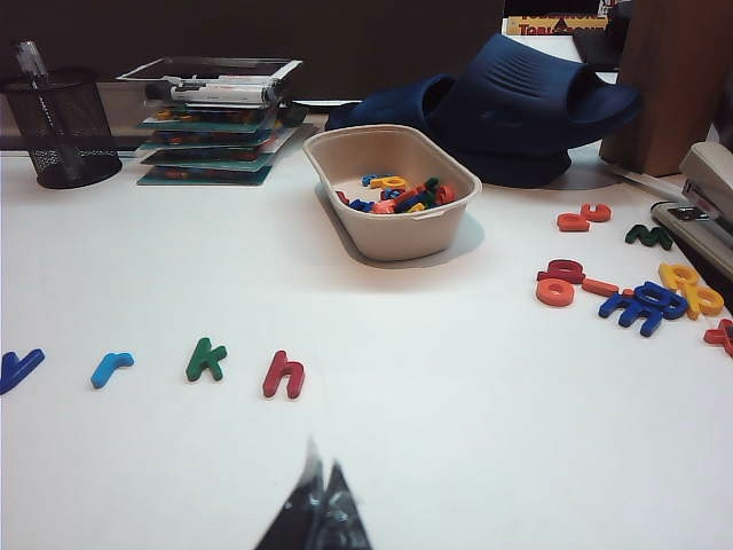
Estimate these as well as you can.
how far left-right is the stapler @ [701, 222] relative to the hand
(Unit: cm)
=> right by 25.6
In the direction the gripper is pointing, how far off is the stapler @ [701, 222] in cm? Leave out the unit.
=> 30.8
